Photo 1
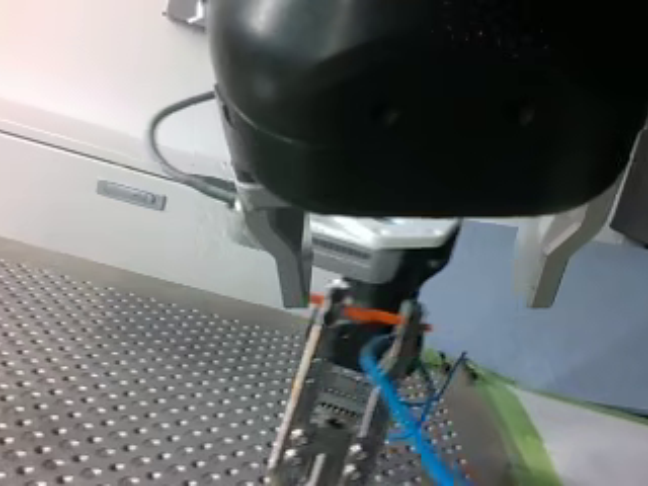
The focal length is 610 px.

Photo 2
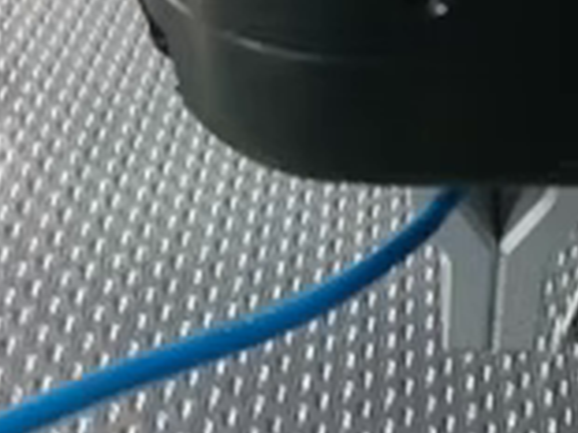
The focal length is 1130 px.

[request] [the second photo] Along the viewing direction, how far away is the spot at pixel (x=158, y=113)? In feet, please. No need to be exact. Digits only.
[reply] 2
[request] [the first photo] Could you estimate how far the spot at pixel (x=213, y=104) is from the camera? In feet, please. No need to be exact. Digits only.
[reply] 4
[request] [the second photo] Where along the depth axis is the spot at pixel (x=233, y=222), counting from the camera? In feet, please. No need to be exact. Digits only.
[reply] 2
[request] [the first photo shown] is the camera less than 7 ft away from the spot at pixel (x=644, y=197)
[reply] Yes
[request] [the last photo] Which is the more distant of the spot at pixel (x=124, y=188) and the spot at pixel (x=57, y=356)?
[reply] spot at pixel (x=124, y=188)
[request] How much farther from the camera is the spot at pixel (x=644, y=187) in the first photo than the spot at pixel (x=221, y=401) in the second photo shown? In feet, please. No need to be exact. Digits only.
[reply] 2
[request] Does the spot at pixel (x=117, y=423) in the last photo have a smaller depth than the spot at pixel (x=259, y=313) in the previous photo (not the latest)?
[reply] Yes
